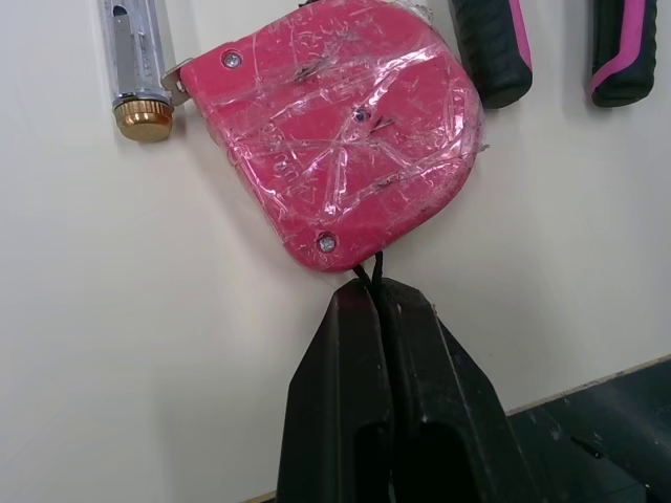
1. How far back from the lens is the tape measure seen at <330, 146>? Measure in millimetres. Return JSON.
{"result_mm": 90}
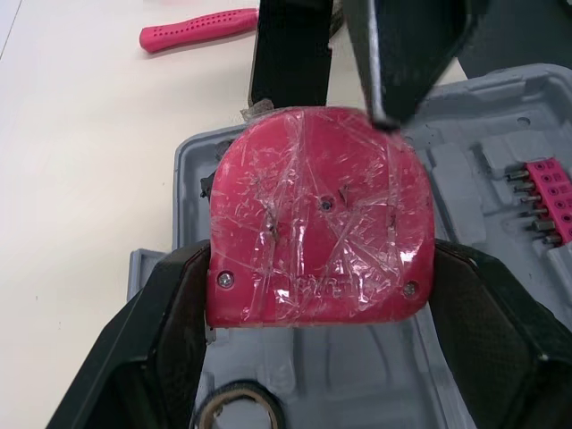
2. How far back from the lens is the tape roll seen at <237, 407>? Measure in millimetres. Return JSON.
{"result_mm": 157}
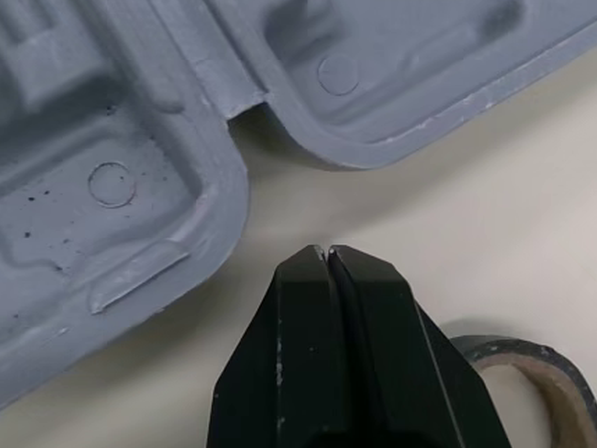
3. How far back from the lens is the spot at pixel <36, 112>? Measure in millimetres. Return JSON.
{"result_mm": 86}
